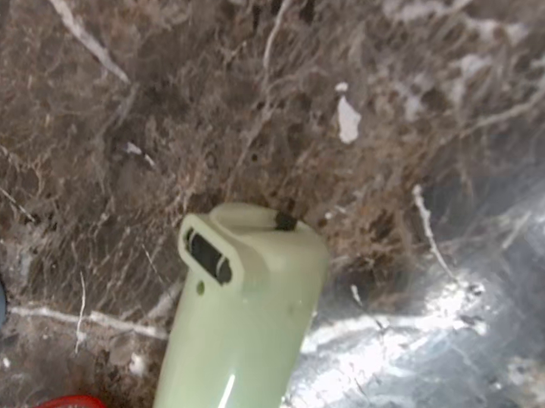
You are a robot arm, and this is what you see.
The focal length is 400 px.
quick q: the spot at pixel <400, 222> farther from cam than the spot at pixel <262, 323>? (Y/N)

Y

The spot at pixel <466, 25> or the spot at pixel <119, 350>, which one's closer? Reply in plain English.

It looks like the spot at pixel <466, 25> is nearer.

camera to the spot at pixel <263, 35> distance pls
A rough figure will do. Reply in plain English.

It's 0.12 m away.

Distance, the spot at pixel <466, 25> to the spot at pixel <263, 35>? A rough figure will do. Reply in plain English.

Just about 0.05 m.

